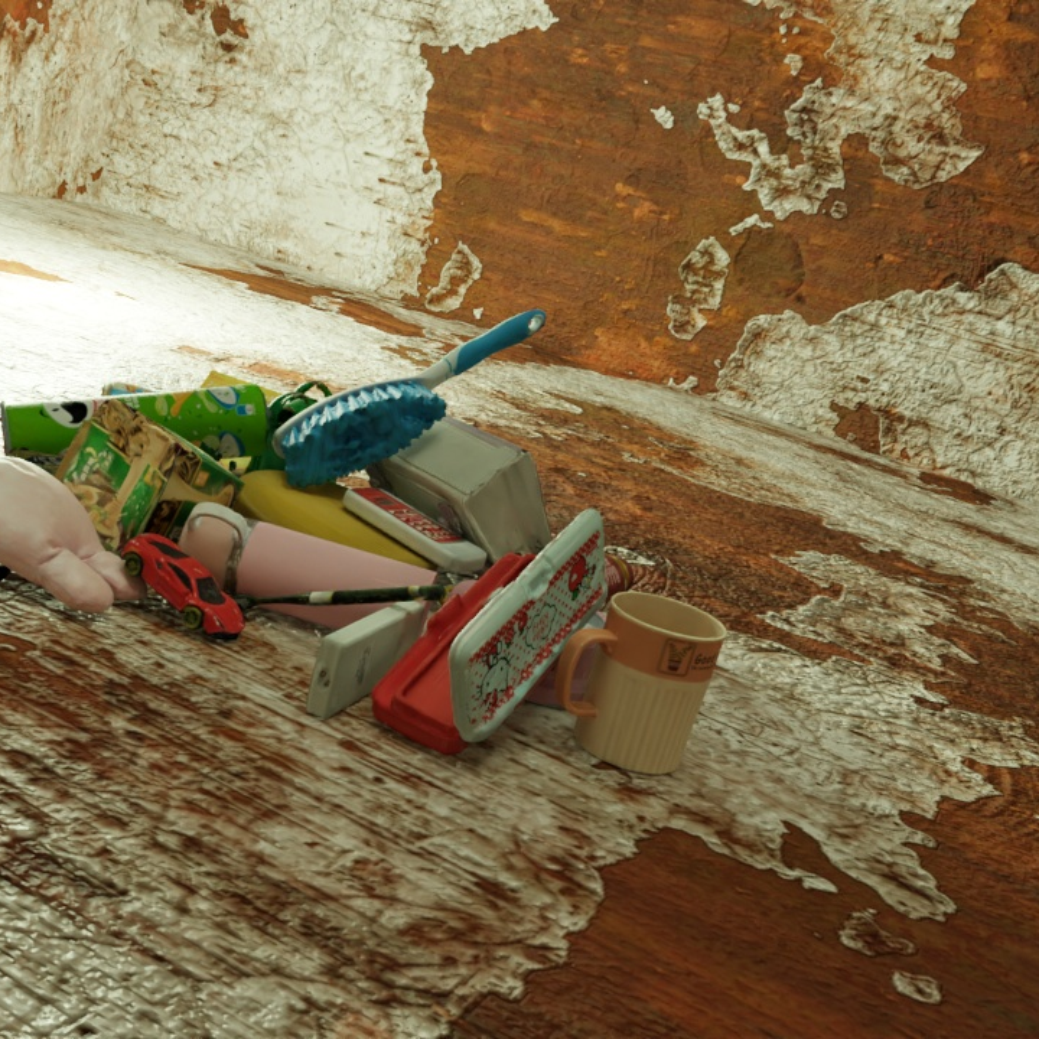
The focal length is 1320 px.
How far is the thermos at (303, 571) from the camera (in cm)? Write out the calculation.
Edge pixels: (188, 512), (425, 584)
Physical size across the view ≈ 19.1 cm
Size in pixels = √((425 − 188)² + (584 − 512)²) = 248 px
Depth = focal length × physical size / size in pixels = 1320 × 19.1 / 248 = 101.7 cm
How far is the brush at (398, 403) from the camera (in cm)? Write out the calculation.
Edge pixels: (272, 439), (545, 322)
Physical size across the view ≈ 27.7 cm
Size in pixels = √((545 − 272)² + (439 − 322)²) = 297 px
Depth = focal length × physical size / size in pixels = 1320 × 27.7 / 297 = 123.1 cm
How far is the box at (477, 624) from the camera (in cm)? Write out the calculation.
Edge pixels: (598, 512), (406, 737)
Physical size across the view ≈ 20.3 cm
Size in pixels = √((598 − 406)² + (737 − 512)²) = 296 px
Depth = focal length × physical size / size in pixels = 1320 × 20.3 / 296 = 90.5 cm
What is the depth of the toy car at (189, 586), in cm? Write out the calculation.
Edge pixels: (127, 541), (241, 633)
Physical size across the view ≈ 10.7 cm
Size in pixels = √((241 − 127)² + (633 − 541)²) = 146 px
Depth = focal length × physical size / size in pixels = 1320 × 10.7 / 146 = 96.7 cm
